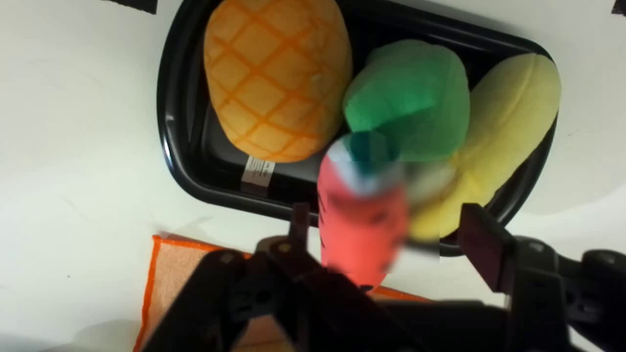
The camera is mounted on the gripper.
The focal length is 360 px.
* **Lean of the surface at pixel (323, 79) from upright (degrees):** 56°
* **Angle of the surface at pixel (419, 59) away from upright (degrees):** 43°
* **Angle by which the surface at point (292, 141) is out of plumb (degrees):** 66°
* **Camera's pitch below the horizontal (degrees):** 72°
